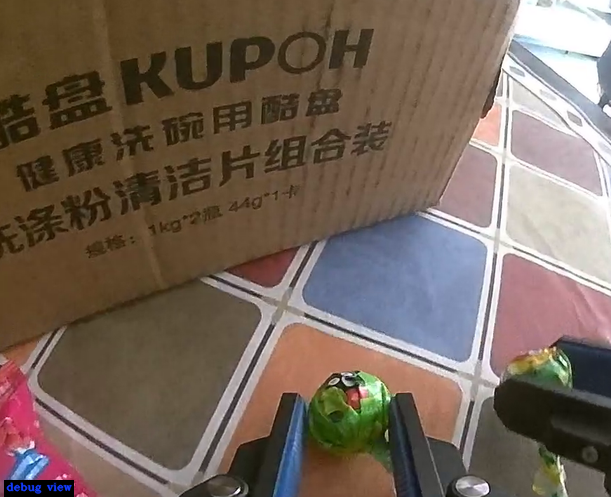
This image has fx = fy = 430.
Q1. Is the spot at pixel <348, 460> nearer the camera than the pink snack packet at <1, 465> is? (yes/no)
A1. No.

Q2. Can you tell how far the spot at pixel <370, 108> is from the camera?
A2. About 127 millimetres from the camera.

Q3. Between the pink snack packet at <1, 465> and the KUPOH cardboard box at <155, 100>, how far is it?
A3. Estimated: 107 millimetres.

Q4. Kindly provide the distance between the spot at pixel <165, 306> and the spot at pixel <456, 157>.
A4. My estimate is 129 millimetres.

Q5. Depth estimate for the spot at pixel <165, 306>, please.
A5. Its depth is about 155 millimetres.

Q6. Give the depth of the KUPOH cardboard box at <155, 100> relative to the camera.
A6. About 95 millimetres from the camera.

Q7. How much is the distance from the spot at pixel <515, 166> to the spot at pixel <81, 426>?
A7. Looks like 251 millimetres.

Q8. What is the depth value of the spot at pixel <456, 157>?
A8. Depth: 168 millimetres.

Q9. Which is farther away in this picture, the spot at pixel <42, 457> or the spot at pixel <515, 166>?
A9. The farther one is the spot at pixel <515, 166>.

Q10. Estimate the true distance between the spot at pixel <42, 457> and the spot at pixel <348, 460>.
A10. Straight line: 94 millimetres.

